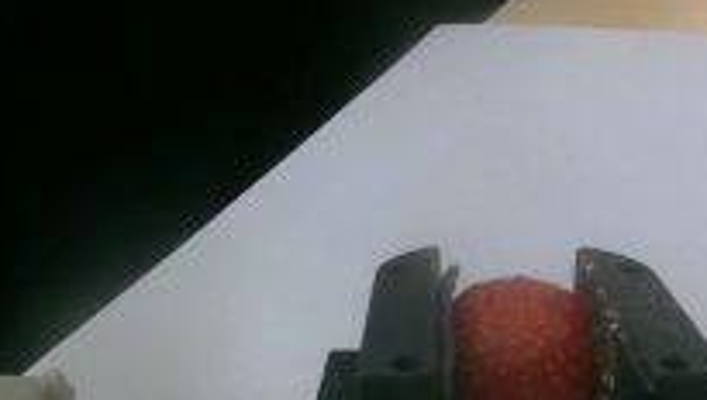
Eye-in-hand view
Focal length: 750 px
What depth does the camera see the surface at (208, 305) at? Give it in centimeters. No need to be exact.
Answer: 44 cm
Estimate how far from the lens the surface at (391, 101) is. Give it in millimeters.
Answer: 545 mm
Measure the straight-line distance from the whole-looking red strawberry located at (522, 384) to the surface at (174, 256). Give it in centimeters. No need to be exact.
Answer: 45 cm
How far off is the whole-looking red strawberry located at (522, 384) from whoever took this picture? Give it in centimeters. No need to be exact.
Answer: 9 cm
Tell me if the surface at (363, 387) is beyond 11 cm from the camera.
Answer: no
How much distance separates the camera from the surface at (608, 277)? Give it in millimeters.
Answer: 93 mm
